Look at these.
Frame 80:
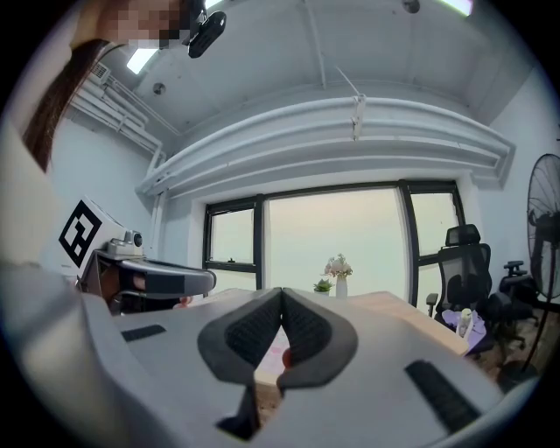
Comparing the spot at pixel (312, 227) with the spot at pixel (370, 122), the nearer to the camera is the spot at pixel (370, 122).
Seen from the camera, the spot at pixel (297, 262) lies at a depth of 1.47m.
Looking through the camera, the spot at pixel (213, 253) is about 1.84m away.
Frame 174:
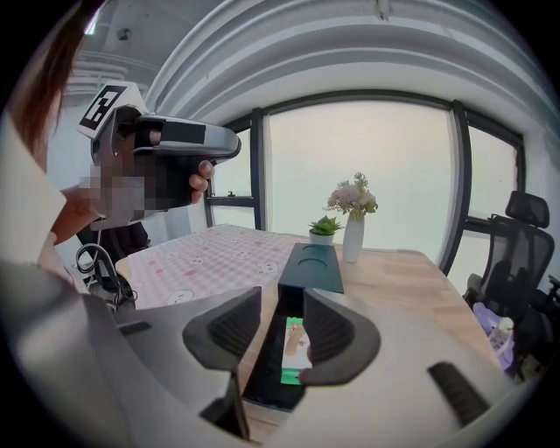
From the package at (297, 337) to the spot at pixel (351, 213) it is 0.43m.
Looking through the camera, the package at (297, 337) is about 0.20m away.
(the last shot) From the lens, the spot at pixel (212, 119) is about 1.09m away.
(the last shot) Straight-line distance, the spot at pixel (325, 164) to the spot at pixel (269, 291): 1.00m.
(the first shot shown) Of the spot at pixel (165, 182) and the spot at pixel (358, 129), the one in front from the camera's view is the spot at pixel (358, 129).
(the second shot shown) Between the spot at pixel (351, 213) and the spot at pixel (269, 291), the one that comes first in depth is the spot at pixel (269, 291).
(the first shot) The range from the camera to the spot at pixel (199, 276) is 0.12m.
